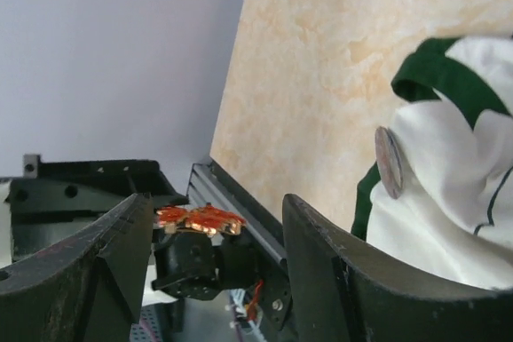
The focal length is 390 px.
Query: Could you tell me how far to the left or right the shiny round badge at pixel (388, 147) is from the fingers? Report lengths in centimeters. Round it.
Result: right by 10 cm
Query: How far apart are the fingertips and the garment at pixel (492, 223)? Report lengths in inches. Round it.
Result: 6 in
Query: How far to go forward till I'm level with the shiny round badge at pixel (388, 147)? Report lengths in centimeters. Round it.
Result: 6 cm
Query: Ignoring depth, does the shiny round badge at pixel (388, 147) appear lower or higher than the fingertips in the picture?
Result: higher
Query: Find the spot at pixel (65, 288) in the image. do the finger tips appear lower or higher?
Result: higher
